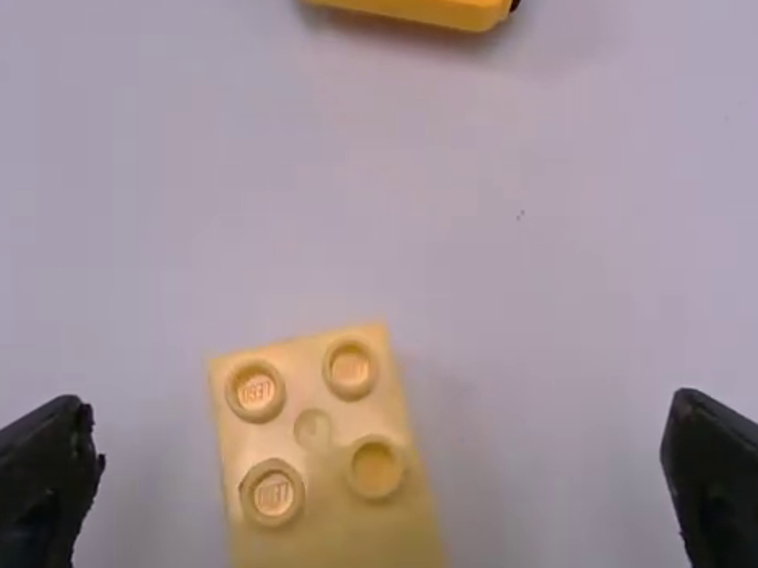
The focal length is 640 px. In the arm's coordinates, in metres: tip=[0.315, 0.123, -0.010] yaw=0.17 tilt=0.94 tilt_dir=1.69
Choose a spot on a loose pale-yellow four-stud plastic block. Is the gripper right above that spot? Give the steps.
Loose pale-yellow four-stud plastic block: pixel (325, 468)
Spot straight below the gripper: (376, 438)
Offset right in the image: about -0.008 m
Offset up in the image: about -0.005 m
Image right, in the arm's axes = (cos(yaw), sin(yaw)) = (cos(0.17), sin(0.17)) = (0.986, 0.169)
Image up, in the arm's axes = (-sin(yaw), cos(yaw)) = (-0.169, 0.986)
Move = offset right * image right + offset up * image up = -0.008 * (0.986, 0.169) + (-0.005) * (-0.169, 0.986) = (-0.007, -0.006) m
Goal = tip + move = (0.315, 0.123) + (-0.007, -0.006) = (0.308, 0.117) m
Length of the move = sqrt((-0.007)^2 + (-0.006)^2) = 0.009 m
Lined up (within 0.02 m)? 0.009 < 0.02, so yes
